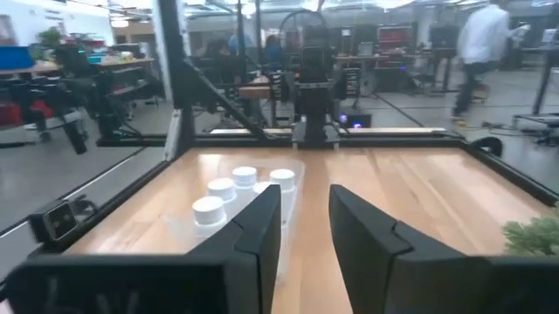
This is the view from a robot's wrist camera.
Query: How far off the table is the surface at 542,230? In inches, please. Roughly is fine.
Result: ~4 inches
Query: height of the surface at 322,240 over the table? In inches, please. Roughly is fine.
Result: ~0 inches
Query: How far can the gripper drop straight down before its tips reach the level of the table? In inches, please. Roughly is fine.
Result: ~8 inches
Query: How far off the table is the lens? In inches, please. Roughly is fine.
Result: ~10 inches
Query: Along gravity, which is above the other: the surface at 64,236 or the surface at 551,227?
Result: the surface at 551,227
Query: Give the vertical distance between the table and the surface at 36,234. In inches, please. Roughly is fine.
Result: ~1 inch
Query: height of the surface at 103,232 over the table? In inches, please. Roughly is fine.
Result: ~0 inches
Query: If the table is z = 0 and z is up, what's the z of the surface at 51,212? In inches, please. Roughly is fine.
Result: ~2 inches
